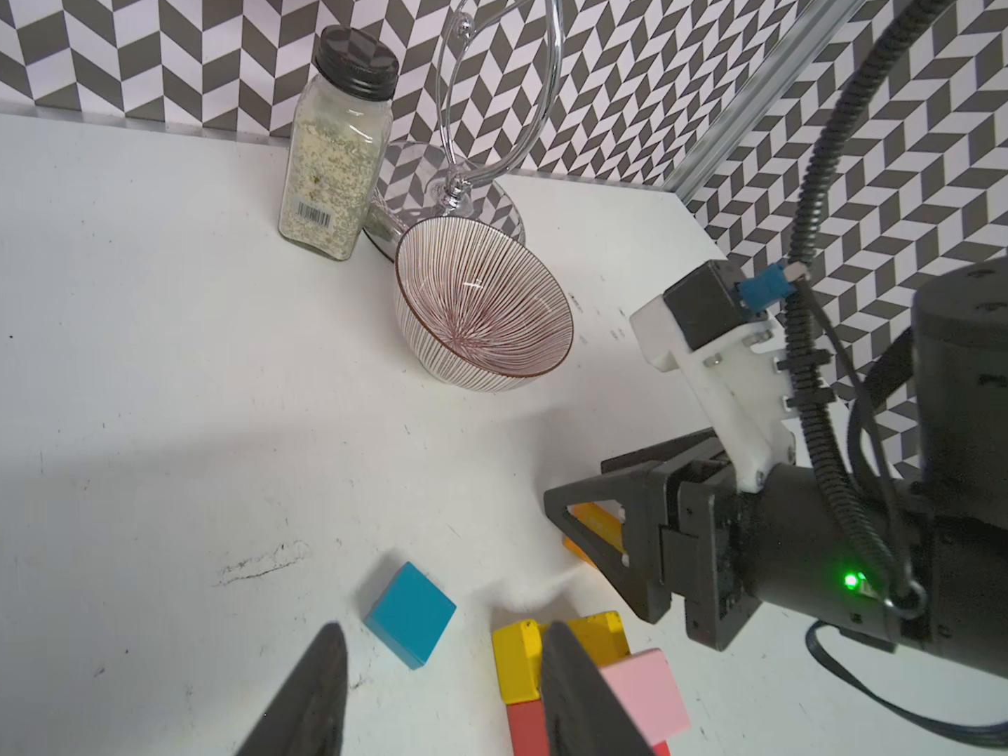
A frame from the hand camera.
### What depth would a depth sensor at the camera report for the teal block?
8.1 in.

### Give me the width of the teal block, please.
1.2 in.

